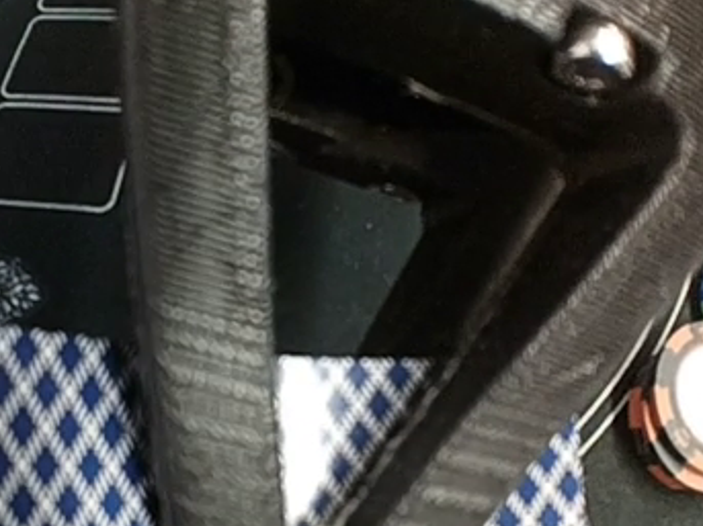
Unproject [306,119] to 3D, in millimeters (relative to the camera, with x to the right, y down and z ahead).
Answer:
(-5, -16, 78)

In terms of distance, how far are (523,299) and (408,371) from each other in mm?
13

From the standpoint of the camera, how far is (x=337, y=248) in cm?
17.2

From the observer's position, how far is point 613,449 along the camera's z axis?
0.157 m

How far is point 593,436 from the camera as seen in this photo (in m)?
0.158

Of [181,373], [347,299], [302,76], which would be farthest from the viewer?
[347,299]

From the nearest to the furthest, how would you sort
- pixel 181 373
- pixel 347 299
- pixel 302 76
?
pixel 181 373, pixel 302 76, pixel 347 299

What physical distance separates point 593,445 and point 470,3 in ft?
0.434

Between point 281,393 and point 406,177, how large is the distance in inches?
1.45

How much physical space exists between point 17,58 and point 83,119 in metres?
0.037

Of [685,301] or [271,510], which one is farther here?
[685,301]

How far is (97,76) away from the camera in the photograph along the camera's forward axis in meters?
0.189

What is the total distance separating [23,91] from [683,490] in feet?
0.691

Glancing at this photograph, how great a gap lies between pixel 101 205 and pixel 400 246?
78 mm

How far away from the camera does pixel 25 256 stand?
16.4cm

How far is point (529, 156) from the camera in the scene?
0.072 metres

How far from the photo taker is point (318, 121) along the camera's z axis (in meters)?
0.078

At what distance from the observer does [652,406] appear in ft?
0.496

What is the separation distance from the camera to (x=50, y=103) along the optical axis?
18.4 centimetres

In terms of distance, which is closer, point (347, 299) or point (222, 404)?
point (222, 404)

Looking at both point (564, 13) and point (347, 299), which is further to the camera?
point (347, 299)

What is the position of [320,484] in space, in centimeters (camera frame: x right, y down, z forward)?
(-0.3, 2.0, 5.9)

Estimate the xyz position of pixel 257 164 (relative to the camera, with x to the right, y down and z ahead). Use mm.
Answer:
(-7, -8, 53)
